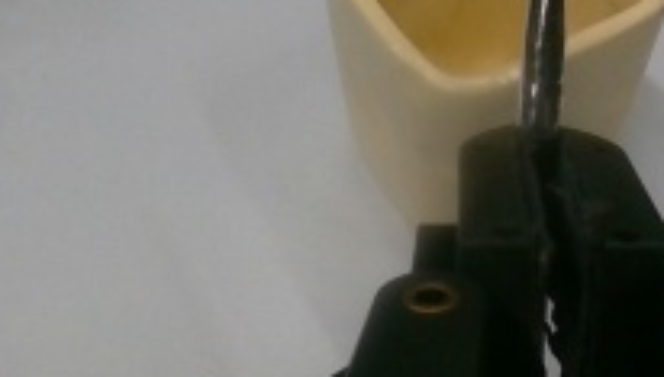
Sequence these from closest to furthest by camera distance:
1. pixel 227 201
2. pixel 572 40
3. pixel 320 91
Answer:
1. pixel 572 40
2. pixel 227 201
3. pixel 320 91

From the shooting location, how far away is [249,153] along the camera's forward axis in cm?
30.2

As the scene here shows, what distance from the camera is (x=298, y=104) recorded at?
31.2cm

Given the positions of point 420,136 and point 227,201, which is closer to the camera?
point 420,136

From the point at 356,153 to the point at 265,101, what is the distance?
49mm

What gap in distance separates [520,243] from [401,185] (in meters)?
0.16

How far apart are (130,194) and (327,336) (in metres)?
0.10

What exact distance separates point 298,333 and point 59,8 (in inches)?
8.04

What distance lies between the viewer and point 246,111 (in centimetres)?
31.3

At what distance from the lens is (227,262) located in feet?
0.91

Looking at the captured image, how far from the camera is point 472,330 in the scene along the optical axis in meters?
0.07

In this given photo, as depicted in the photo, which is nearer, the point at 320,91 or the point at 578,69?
the point at 578,69

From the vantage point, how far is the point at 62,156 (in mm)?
313

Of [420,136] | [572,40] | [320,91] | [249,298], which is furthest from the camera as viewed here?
[320,91]

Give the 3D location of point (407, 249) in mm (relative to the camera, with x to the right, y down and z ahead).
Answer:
(30, 23, 270)

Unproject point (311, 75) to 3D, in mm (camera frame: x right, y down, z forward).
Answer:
(-8, -51, 319)

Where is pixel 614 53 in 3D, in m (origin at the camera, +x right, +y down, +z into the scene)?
(0.076, -0.037, 0.179)

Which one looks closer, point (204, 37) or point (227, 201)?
point (227, 201)

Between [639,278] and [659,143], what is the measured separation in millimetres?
233

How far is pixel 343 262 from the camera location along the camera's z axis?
0.891 feet

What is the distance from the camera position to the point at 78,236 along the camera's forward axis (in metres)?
0.29

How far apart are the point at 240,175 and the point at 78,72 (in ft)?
0.31

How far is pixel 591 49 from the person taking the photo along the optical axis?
0.17m
